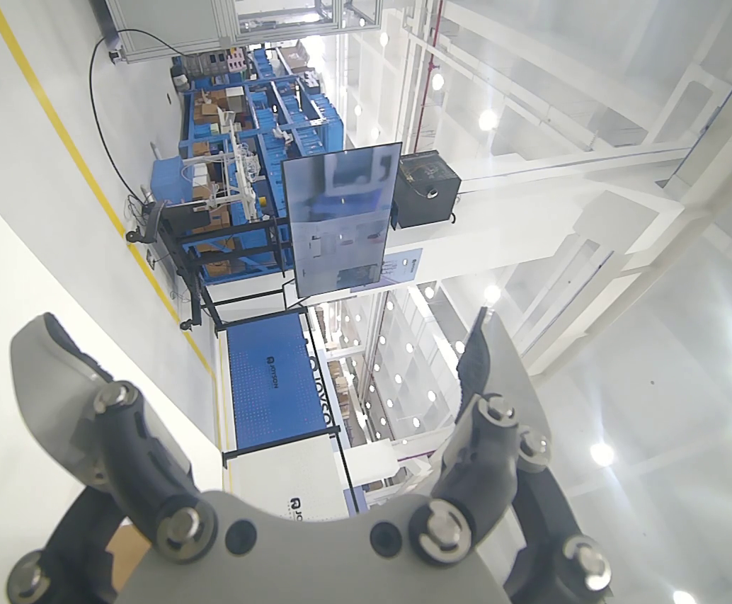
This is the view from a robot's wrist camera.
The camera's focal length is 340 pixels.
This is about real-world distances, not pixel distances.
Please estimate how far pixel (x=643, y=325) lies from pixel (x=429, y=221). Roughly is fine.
about 3.1 metres
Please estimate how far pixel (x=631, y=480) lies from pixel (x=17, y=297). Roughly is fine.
about 6.1 metres
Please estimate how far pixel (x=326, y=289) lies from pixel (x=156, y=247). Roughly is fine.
about 1.5 metres
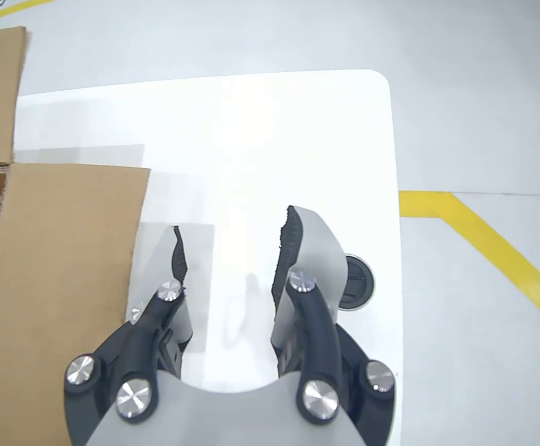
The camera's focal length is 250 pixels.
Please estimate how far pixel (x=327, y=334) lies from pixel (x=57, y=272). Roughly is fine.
about 0.2 metres
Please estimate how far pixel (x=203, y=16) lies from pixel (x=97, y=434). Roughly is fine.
about 1.7 metres
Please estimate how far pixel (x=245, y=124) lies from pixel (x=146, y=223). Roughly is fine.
about 0.2 metres
